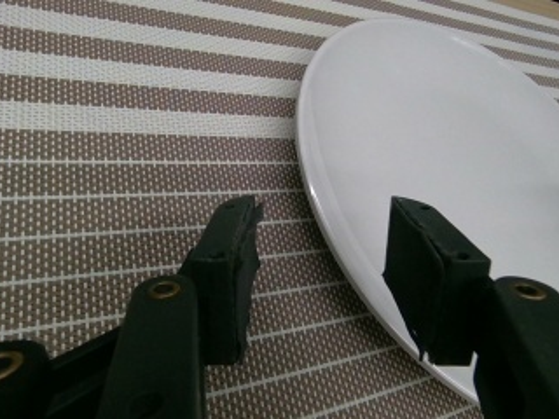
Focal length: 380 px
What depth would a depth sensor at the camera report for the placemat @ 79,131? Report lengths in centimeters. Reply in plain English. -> The distance from the camera to the placemat @ 79,131 is 13.0 centimeters.
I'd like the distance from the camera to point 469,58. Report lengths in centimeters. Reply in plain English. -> From the viewpoint of this photo, point 469,58 is 21.9 centimeters away.
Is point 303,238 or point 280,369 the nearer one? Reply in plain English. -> Looking at point 303,238 and point 280,369, what sits nearer the lens is point 280,369.
